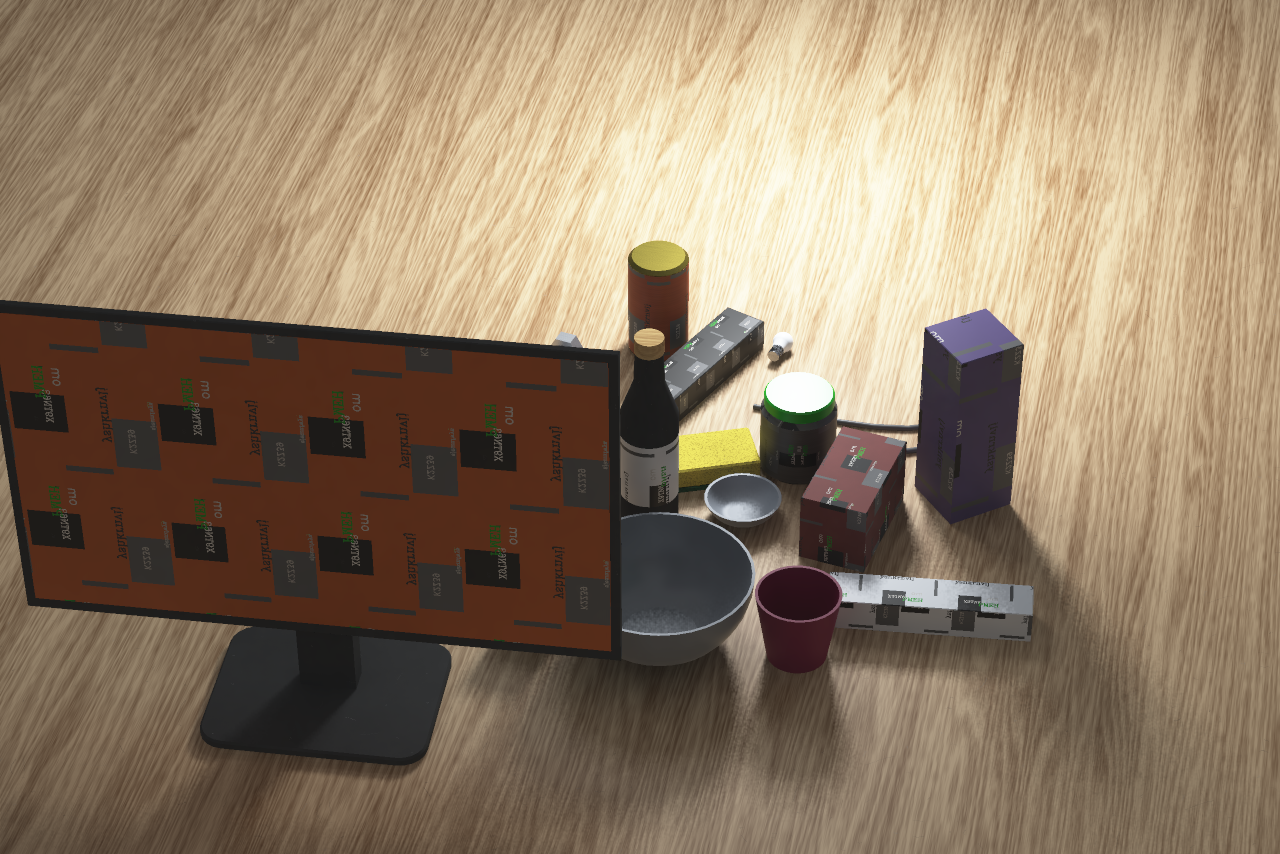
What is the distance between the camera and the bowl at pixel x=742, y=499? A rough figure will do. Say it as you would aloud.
eleven feet

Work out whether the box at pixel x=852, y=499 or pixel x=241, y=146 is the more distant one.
pixel x=241, y=146

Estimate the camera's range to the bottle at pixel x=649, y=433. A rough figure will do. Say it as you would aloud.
eleven feet

